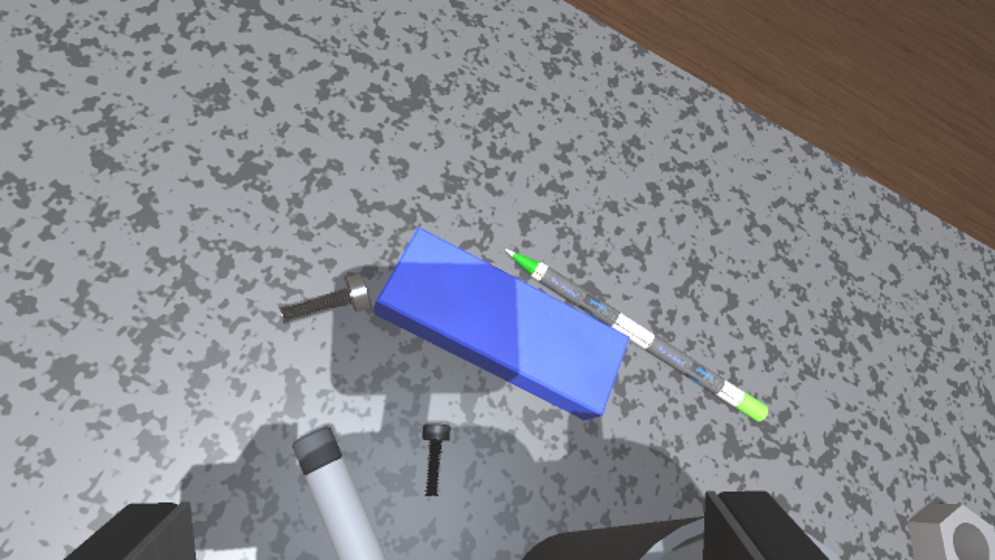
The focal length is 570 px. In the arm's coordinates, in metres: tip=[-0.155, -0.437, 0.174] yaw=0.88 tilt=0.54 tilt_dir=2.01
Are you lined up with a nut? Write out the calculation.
Nut: at (939, 531)
Going straight down, the gripper lands at: (398, 509)
Error right in the picture ≈ 0.249 m
Error up in the picture ≈ -0.017 m
Picture right, in the arm's axes = (cos(yaw), sin(yaw)) = (cos(0.88), sin(0.88)) = (0.637, 0.771)
Picture up, in the arm's axes = (-sin(yaw), cos(yaw)) = (-0.771, 0.637)
Move = error right × picture right + error up × picture up = 0.249 × (0.637, 0.771) + (-0.017) × (-0.771, 0.637) = (0.172, 0.181) m
New position = tip + move = (-0.155, -0.437) + (0.172, 0.181) = (0.017, -0.256) m
Length of the move = √(0.172² + 0.181²) = 0.250 m
Lined up (within 0.02 m)? 0.250 ≥ 0.02, so no
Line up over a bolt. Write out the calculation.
Bolt: at (436, 441)
Going straight down, the gripper lands at: (398, 509)
Error right in the picture ≈ 0.014 m
Error up in the picture ≈ 0.026 m
Picture right, in the arm's axes = (cos(yaw), sin(yaw)) = (cos(0.88), sin(0.88)) = (0.637, 0.771)
Picture up, in the arm's axes = (-sin(yaw), cos(yaw)) = (-0.771, 0.637)
Move = error right × picture right + error up × picture up = 0.014 × (0.637, 0.771) + 0.026 × (-0.771, 0.637) = (-0.011, 0.027) m
New position = tip + move = (-0.155, -0.437) + (-0.011, 0.027) = (-0.166, -0.410) m
Length of the move = √((-0.011)² + 0.027²) = 0.029 m
Lined up before the move (within 0.02 m)? 0.029 ≥ 0.02, so no
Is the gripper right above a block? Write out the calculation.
Block: at (502, 325)
Going straight down, the gripper lands at: (398, 509)
Error right in the picture ≈ 0.039 m
Error up in the picture ≈ 0.071 m
Picture right, in the arm's axes = (cos(yaw), sin(yaw)) = (cos(0.88), sin(0.88)) = (0.637, 0.771)
Picture up, in the arm's axes = (-sin(yaw), cos(yaw)) = (-0.771, 0.637)
Move = error right × picture right + error up × picture up = 0.039 × (0.637, 0.771) + 0.071 × (-0.771, 0.637) = (-0.030, 0.075) m
New position = tip + move = (-0.155, -0.437) + (-0.030, 0.075) = (-0.185, -0.362) m
Length of the move = √((-0.030)² + 0.075²) = 0.081 m
Lined up (within 0.02 m)? 0.081 ≥ 0.02, so no
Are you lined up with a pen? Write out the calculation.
Pen: at (642, 338)
Going straight down, the gripper lands at: (398, 509)
Error right in the picture ≈ 0.111 m
Error up in the picture ≈ 0.071 m
Picture right, in the arm's axes = (cos(yaw), sin(yaw)) = (cos(0.88), sin(0.88)) = (0.637, 0.771)
Picture up, in the arm's axes = (-sin(yaw), cos(yaw)) = (-0.771, 0.637)
Move = error right × picture right + error up × picture up = 0.111 × (0.637, 0.771) + 0.071 × (-0.771, 0.637) = (0.016, 0.131) m
New position = tip + move = (-0.155, -0.437) + (0.016, 0.131) = (-0.139, -0.306) m
Length of the move = √(0.016² + 0.131²) = 0.132 m
Lined up (within 0.02 m)? 0.132 ≥ 0.02, so no
